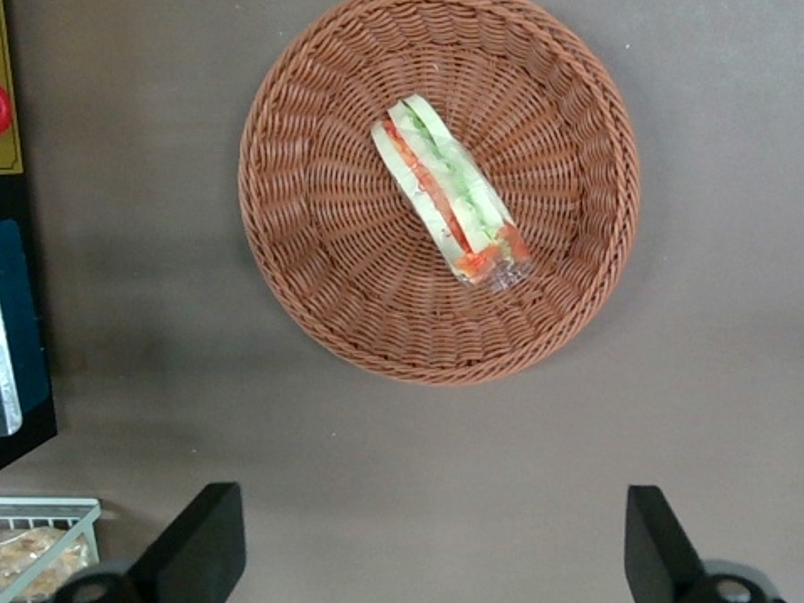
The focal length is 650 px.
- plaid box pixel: not visible
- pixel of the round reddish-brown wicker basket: (308, 303)
